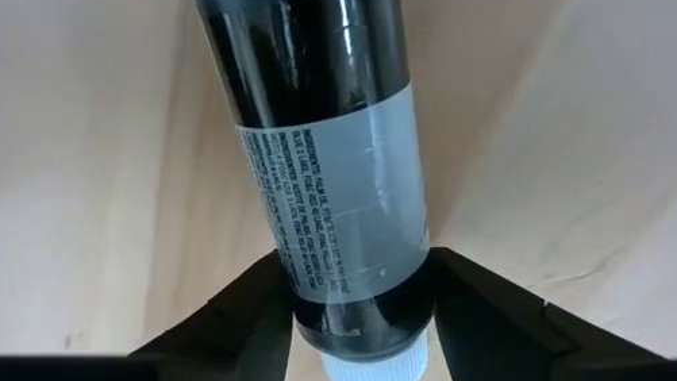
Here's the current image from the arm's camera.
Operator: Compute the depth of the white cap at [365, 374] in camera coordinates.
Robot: 92 millimetres
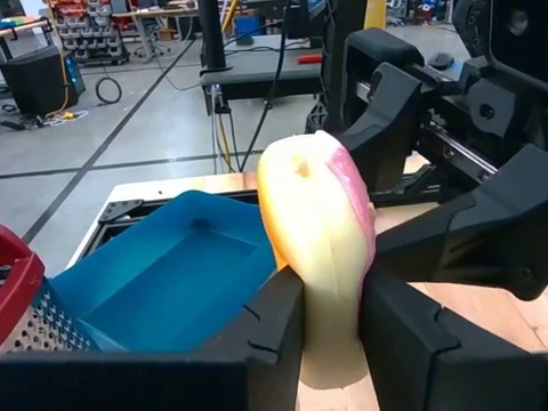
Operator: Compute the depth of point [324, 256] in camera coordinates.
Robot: 85 millimetres
